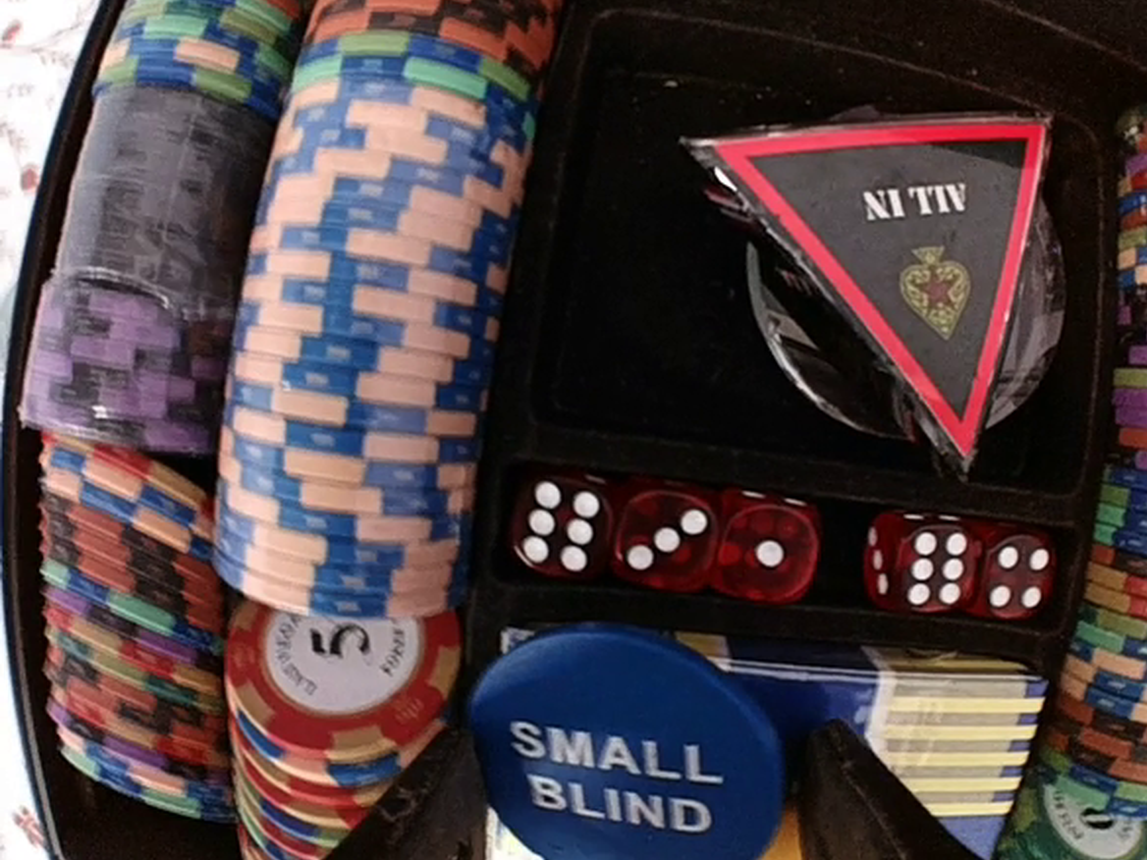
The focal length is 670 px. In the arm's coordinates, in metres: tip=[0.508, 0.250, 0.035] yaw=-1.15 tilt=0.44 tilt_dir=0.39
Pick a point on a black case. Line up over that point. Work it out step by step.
Black case: at (635, 362)
Where the gripper would land: (641, 759)
Gap right in the picture ≈ 0.000 m
Gap up in the picture ≈ 0.062 m
Picture right, in the arm's axes = (cos(yaw), sin(yaw)) = (cos(-1.15), sin(-1.15)) = (0.408, -0.913)
Picture up, in the arm's axes = (-sin(yaw), cos(yaw)) = (0.913, 0.408)
Move = gap right × picture right + gap up × picture up = 0.000 × (0.408, -0.913) + 0.062 × (0.913, 0.408) = (0.057, 0.025) m
Goal = tip + move = (0.508, 0.250) + (0.057, 0.025) = (0.565, 0.275) m
Distance to move = √(0.057² + 0.025²) = 0.062 m
Already lined up (within 0.02 m)? 0.062 ≥ 0.02, so no
